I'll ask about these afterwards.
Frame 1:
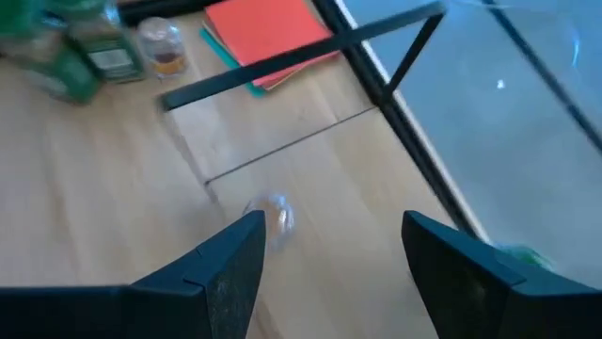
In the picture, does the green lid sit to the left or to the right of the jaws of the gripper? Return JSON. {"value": "left"}
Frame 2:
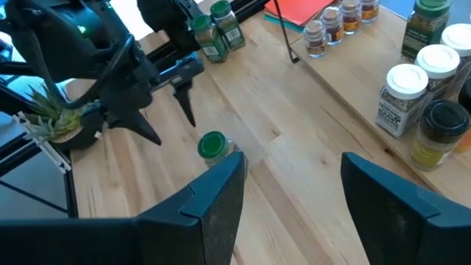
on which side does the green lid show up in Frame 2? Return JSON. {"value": "right"}
